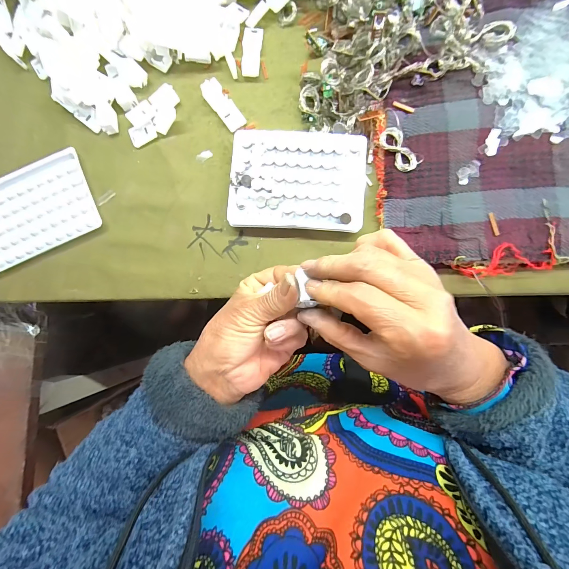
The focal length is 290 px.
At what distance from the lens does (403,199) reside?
27.7 cm

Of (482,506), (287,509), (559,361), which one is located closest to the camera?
(482,506)

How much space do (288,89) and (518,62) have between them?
22.1cm

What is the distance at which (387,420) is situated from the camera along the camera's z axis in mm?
243

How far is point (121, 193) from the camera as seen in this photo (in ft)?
1.001

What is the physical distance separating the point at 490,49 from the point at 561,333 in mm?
825

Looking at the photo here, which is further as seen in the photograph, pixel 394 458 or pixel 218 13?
pixel 218 13

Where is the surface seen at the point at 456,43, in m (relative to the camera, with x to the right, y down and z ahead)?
(0.154, -0.216, 0.257)

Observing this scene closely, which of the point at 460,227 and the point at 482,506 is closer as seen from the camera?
the point at 482,506

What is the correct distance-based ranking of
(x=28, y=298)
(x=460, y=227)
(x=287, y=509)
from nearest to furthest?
(x=287, y=509) → (x=460, y=227) → (x=28, y=298)

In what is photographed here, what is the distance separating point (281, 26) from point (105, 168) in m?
0.246

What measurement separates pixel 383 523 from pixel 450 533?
37 millimetres

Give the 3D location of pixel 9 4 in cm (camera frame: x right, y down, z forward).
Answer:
(-31.3, -31.9, 32.7)

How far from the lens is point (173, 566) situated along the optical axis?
13.8 centimetres

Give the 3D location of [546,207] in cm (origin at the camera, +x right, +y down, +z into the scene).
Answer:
(24.3, -7.2, 26.7)

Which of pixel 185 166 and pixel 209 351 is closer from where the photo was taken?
pixel 209 351

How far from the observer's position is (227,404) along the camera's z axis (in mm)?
232

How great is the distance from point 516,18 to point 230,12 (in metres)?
0.289

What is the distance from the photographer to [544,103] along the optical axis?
0.273m

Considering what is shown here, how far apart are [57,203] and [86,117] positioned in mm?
98

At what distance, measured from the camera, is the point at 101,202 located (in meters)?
0.303

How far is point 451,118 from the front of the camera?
0.278 m

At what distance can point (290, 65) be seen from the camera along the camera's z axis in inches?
12.17
